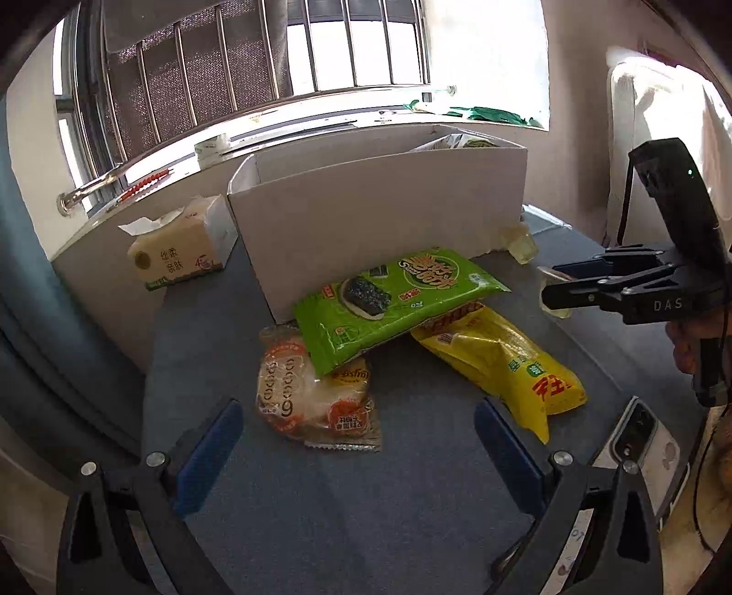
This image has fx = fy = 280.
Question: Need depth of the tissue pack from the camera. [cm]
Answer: 28.9

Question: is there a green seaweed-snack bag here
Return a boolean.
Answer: True

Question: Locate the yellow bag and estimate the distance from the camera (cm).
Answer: (503, 362), 15.4 cm

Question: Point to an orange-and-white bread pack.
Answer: (311, 388)

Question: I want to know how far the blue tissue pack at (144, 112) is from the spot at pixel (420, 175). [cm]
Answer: No blue tissue pack visible

